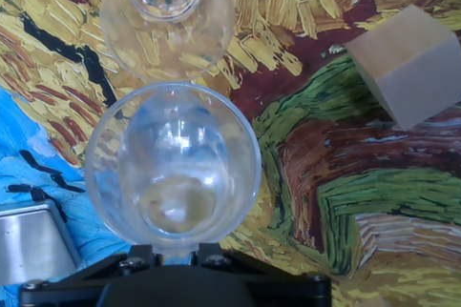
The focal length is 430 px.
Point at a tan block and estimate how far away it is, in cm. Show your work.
Location: (408, 57)
Endpoints: (387, 20), (441, 111)
Span in the image = √((441 - 387)² + (111 - 20)²) = 106 px
Actual span ≈ 8.1 cm
Depth = focal length · actual span / span in the image = 430 · 8.1 / 106 = 32.9 cm
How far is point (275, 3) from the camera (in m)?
0.330
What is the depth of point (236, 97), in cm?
37.7
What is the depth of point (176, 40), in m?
0.341
